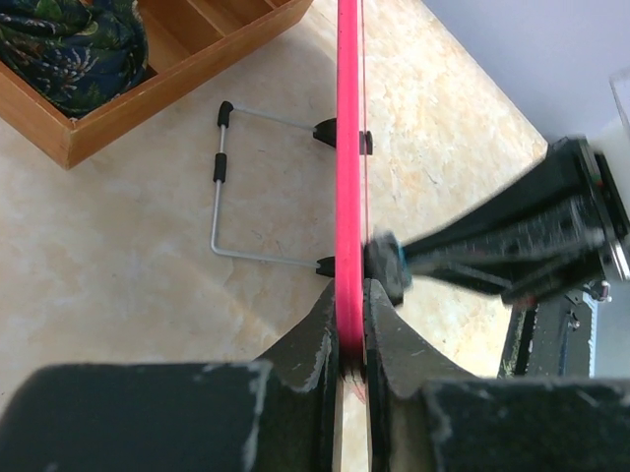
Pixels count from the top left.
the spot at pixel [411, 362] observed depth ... 8.5cm.
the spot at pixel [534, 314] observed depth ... 54.2cm.
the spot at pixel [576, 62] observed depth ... 74.4cm.
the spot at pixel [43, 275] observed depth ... 29.3cm.
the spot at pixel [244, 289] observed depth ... 35.8cm.
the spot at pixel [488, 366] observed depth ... 46.4cm.
